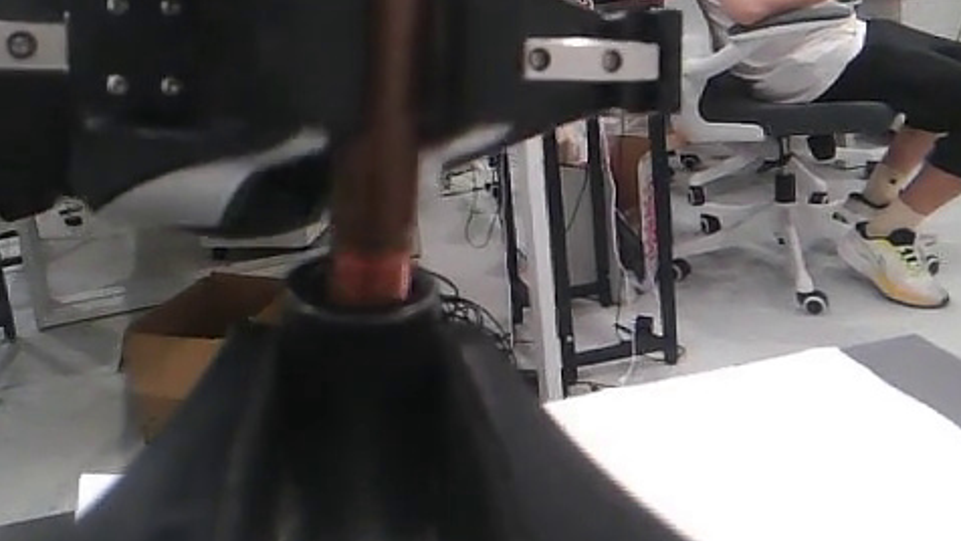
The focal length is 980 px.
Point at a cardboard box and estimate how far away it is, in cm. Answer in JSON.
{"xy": [176, 338], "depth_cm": 221.9}
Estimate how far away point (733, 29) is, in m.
2.438
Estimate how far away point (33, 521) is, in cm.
72.4
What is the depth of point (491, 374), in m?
0.102
